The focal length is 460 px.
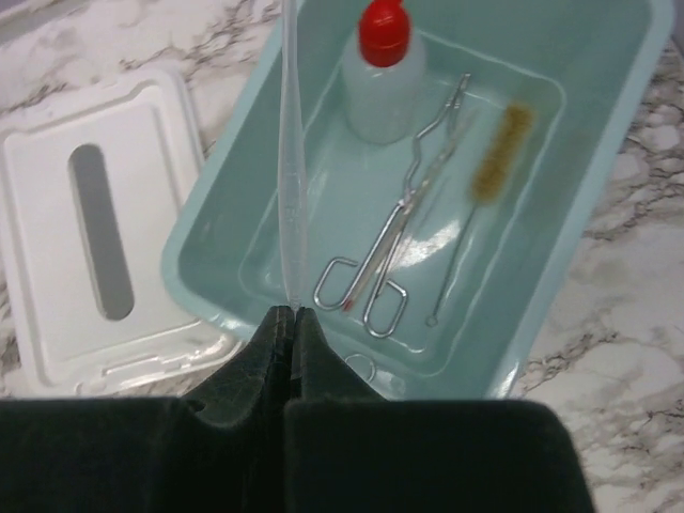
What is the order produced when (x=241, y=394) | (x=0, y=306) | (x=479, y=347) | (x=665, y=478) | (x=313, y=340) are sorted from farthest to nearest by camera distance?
(x=0, y=306) → (x=665, y=478) → (x=479, y=347) → (x=313, y=340) → (x=241, y=394)

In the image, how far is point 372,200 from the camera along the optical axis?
1.357 feet

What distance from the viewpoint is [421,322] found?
1.307 feet

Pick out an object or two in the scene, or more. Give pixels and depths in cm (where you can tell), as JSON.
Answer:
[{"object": "teal tub", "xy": [220, 203], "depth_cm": 29.6}, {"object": "wire clamp", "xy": [406, 200]}, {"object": "thin clear tube", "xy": [286, 160]}, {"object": "red nozzle", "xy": [385, 34], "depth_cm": 28.3}, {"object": "tan-bristled brush", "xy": [501, 150], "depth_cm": 40.1}]

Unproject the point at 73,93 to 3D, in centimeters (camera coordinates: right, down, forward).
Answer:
(-26.6, -16.2, 44.1)

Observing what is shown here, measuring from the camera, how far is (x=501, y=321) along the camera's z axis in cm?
29.1

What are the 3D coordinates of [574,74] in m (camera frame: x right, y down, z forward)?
(0.172, -0.135, 0.354)

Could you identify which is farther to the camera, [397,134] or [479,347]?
[397,134]

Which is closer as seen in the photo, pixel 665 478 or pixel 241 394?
pixel 241 394

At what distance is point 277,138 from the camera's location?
0.334 meters

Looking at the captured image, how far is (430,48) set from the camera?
394 millimetres

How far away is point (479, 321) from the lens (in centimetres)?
35.3

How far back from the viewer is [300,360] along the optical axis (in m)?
0.098

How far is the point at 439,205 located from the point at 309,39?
17.6 centimetres

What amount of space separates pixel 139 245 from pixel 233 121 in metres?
0.189

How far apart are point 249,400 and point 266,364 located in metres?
0.019

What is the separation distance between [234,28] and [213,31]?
22 mm

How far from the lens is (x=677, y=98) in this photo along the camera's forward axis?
0.410 m
